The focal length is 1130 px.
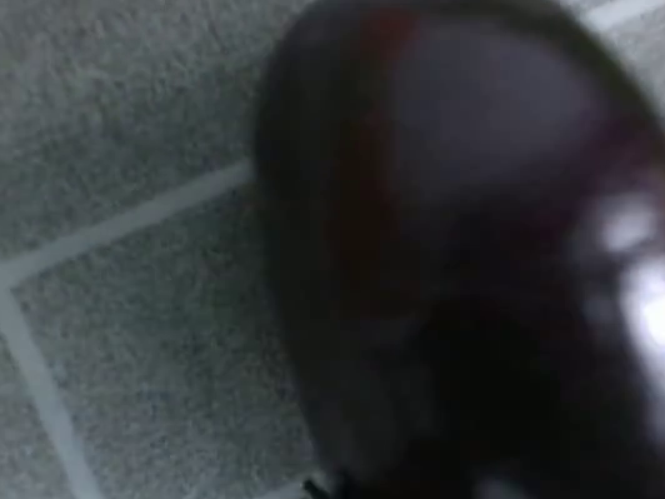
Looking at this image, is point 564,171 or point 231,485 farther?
point 231,485

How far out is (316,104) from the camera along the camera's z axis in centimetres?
11.1

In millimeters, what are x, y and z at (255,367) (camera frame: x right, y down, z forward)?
(-10, 15, 141)

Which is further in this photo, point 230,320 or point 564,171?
point 230,320

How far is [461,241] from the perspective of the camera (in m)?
0.101

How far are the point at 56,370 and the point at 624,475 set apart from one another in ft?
0.214

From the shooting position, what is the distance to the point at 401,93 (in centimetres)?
10.7

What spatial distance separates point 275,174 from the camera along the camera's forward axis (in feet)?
0.380

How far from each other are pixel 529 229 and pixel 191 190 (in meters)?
0.048

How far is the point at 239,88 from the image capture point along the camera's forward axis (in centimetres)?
13.6

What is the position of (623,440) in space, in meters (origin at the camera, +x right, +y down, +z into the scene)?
(0.025, 0.017, 0.101)

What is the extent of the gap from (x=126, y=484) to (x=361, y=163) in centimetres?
5.5

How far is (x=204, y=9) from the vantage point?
133mm

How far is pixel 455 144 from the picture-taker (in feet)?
0.340

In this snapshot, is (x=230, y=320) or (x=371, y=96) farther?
(x=230, y=320)

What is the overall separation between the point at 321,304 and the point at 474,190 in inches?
0.75

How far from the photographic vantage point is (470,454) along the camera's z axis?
0.103 meters

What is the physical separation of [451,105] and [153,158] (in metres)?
0.042

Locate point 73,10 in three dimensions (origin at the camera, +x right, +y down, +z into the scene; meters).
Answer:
(-0.029, -0.027, 0.127)

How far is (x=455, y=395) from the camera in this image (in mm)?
103

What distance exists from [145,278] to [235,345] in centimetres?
1.5
